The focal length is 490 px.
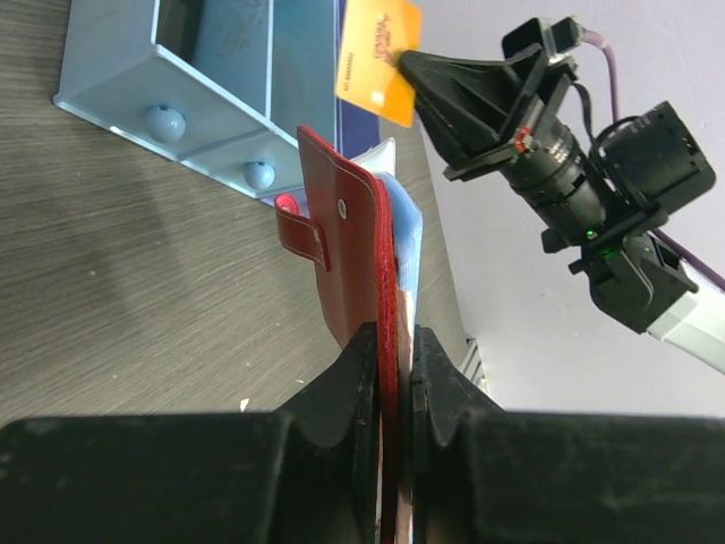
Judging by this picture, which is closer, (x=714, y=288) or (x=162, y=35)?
(x=162, y=35)

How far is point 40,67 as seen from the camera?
0.245m

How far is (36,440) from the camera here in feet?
0.114

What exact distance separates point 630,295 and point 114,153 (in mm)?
356

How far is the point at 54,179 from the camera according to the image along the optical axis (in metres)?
0.243

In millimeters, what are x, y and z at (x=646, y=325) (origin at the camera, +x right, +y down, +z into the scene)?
(225, 43, 369)

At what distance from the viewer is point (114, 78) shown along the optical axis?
230 mm

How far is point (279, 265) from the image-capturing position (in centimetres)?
38.8

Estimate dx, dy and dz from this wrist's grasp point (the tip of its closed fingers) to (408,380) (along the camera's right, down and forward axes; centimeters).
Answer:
(0.1, 0.4, -4.6)

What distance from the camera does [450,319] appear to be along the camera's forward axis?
29.74 inches

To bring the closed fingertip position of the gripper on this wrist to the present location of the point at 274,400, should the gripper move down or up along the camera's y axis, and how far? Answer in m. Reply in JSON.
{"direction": "down", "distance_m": 0.075}

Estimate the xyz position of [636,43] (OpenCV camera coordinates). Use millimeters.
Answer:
(364, -304, 619)

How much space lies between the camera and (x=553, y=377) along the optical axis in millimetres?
805

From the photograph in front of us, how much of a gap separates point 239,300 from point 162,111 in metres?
0.136

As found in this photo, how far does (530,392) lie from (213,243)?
67.6cm

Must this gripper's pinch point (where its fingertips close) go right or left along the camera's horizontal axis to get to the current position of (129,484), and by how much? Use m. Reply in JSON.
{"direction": "left", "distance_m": 0.024}

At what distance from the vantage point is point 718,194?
633 mm

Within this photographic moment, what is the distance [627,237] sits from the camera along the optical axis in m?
0.353

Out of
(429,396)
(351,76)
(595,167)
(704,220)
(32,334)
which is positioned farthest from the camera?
(704,220)

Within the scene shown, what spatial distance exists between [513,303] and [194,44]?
2.048 ft

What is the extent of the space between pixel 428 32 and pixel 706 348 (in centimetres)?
57.4

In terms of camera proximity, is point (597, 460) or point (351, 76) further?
point (351, 76)

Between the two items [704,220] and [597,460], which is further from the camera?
[704,220]

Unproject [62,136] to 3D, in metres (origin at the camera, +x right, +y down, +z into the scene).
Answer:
(-0.146, -0.066, 0.250)

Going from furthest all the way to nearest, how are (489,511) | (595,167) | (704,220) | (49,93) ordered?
1. (704,220)
2. (595,167)
3. (49,93)
4. (489,511)

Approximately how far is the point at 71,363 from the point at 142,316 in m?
0.044

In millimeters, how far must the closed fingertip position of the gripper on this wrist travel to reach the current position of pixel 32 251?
178
